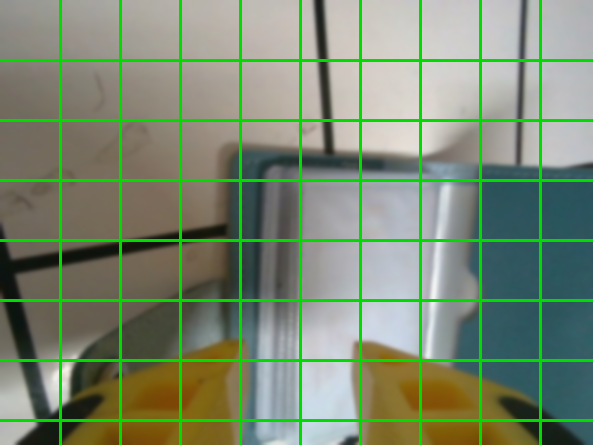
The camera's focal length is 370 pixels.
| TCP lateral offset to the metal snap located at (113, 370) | left: 2.0 inches |
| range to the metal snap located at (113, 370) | 3.9 inches |
